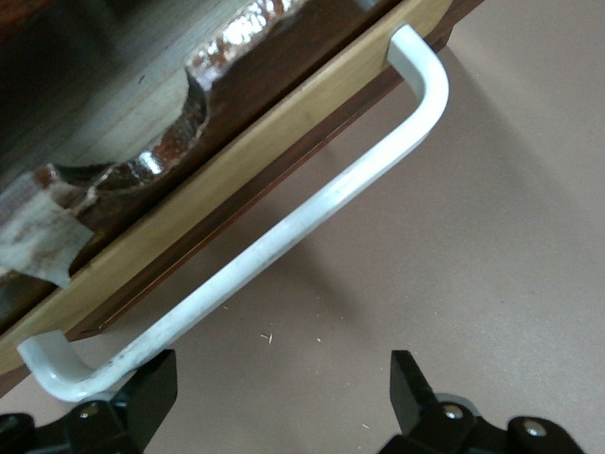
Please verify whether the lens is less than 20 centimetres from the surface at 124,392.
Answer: yes
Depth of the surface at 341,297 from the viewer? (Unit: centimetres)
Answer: approx. 25.8 centimetres
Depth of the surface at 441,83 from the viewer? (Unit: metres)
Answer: approx. 0.123 metres
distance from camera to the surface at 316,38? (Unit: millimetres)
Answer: approx. 113 millimetres
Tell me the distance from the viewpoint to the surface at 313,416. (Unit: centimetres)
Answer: approx. 25.2 centimetres
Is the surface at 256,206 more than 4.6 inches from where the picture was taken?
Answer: yes
